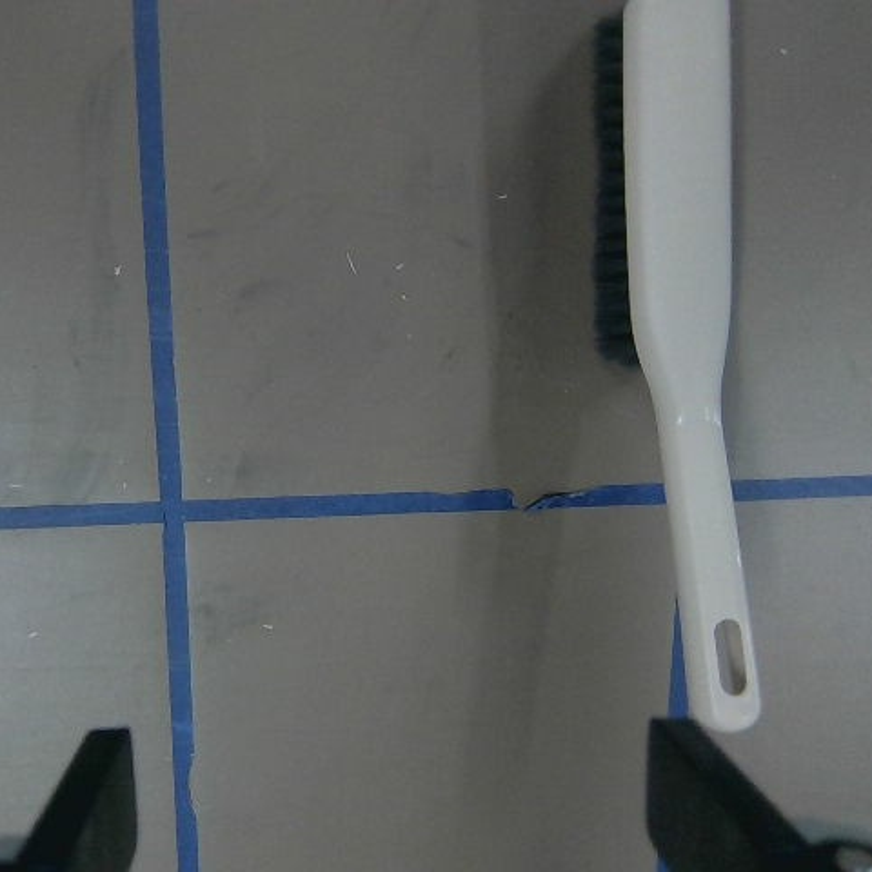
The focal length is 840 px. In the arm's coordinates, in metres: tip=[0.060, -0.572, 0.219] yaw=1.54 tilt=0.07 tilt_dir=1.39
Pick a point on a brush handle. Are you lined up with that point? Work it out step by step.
Brush handle: at (678, 158)
Spot straight below the gripper: (318, 512)
Error right in the picture ≈ 0.133 m
Error up in the picture ≈ 0.139 m
Picture right, in the arm's axes = (cos(yaw), sin(yaw)) = (cos(1.54), sin(1.54)) = (0.031, 1.000)
Picture up, in the arm's axes = (-sin(yaw), cos(yaw)) = (-1.000, 0.031)
Move = error right · picture right + error up · picture up = 0.133 · (0.031, 1.000) + 0.139 · (-1.000, 0.031) = (-0.135, 0.137) m
Target = tip + move = (0.060, -0.572) + (-0.135, 0.137) = (-0.075, -0.435) m
Distance to move = √((-0.135)² + 0.137²) = 0.192 m
Lined up (within 0.02 m)? 0.192 ≥ 0.02, so no
